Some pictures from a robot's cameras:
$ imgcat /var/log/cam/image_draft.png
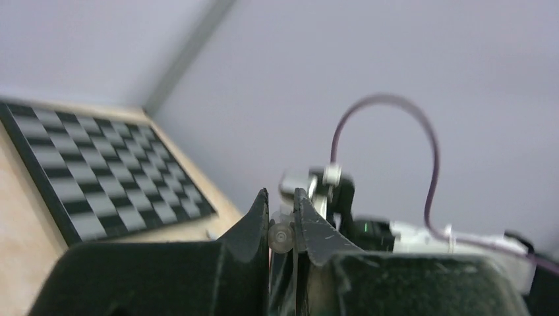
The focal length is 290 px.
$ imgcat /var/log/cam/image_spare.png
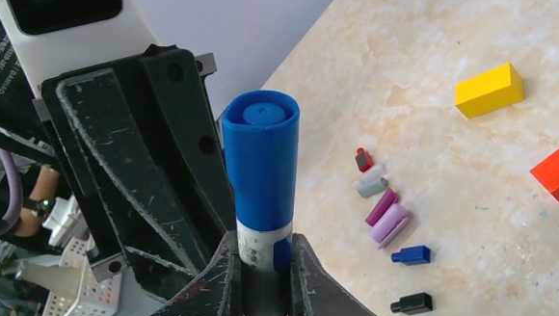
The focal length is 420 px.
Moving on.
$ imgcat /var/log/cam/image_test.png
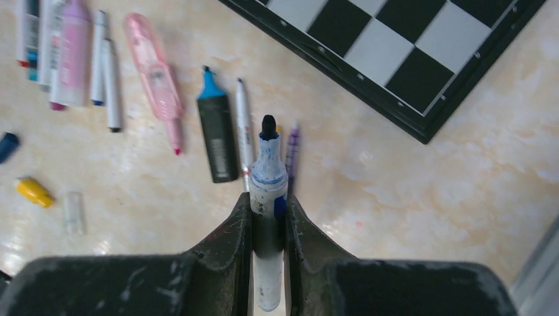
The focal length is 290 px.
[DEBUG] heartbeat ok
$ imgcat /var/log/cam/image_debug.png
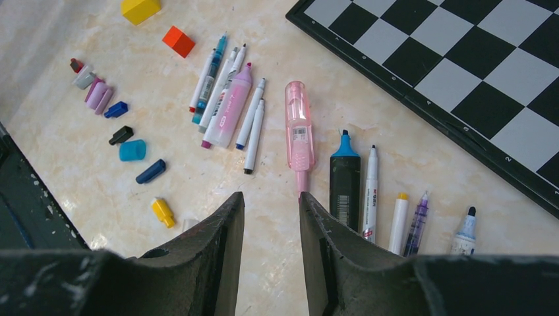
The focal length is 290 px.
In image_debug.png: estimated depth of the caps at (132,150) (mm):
356
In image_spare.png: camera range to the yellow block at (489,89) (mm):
358
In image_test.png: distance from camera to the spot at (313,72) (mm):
235
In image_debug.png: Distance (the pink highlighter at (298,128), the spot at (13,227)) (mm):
452
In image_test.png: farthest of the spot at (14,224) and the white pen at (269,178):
spot at (14,224)
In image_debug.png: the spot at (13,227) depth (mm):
416
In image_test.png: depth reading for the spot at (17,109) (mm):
285
